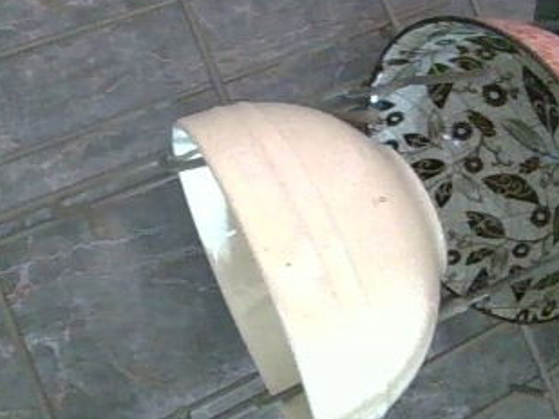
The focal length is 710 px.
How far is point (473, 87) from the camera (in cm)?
29.7
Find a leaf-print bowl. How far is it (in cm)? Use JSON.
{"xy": [525, 148], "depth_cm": 29.3}
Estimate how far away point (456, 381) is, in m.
0.338
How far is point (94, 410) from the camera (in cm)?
29.3
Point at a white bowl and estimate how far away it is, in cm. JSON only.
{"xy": [319, 230], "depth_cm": 18.5}
